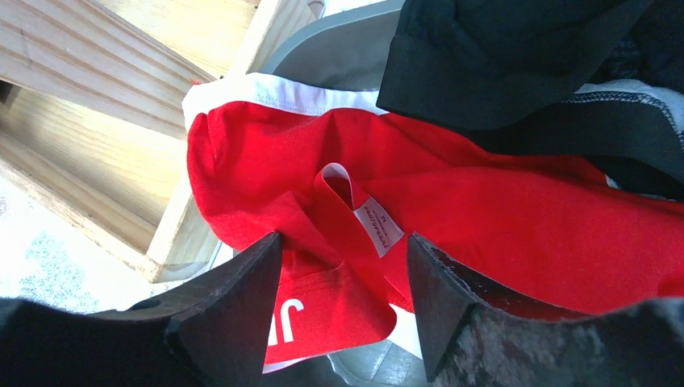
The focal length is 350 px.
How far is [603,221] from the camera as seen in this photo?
0.17m

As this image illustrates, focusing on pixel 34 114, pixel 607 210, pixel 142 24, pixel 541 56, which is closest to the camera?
pixel 607 210

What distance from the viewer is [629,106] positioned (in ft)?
0.53

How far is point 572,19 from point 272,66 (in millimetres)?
162

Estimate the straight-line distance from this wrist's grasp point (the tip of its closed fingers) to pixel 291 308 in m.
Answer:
0.04

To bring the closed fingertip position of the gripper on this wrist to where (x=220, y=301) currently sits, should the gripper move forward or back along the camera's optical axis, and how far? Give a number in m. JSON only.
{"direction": "back", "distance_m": 0.074}

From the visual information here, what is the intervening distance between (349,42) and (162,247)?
177mm

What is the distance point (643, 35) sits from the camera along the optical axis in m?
0.16

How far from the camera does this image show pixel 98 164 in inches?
12.79

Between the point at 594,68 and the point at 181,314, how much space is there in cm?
20.0

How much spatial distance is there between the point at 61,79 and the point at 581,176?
261 mm

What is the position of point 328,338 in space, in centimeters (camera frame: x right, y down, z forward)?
(-0.7, 6.0, 14.9)

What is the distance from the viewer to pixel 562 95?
0.18m

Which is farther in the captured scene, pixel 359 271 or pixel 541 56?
pixel 541 56

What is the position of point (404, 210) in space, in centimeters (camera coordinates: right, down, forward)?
(3.7, 0.8, 21.7)

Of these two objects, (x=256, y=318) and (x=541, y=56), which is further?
(x=541, y=56)

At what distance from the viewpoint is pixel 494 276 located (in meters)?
0.19

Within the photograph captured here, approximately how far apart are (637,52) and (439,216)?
0.12 m

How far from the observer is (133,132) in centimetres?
31.6

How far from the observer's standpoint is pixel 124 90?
0.577ft

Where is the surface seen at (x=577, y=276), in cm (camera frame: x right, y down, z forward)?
(11.3, 3.8, 16.9)

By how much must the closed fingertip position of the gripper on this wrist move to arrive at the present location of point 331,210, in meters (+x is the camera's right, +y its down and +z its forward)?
(-0.006, -0.011, 0.019)

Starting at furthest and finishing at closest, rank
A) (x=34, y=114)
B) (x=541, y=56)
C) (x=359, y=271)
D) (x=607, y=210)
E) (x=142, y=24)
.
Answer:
1. (x=34, y=114)
2. (x=142, y=24)
3. (x=541, y=56)
4. (x=607, y=210)
5. (x=359, y=271)

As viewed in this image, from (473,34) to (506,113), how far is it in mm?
46

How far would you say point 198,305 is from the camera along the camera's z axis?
71 millimetres

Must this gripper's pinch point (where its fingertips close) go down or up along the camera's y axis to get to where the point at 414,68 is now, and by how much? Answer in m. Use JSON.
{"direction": "up", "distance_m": 0.085}

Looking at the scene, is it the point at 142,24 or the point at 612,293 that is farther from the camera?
the point at 142,24
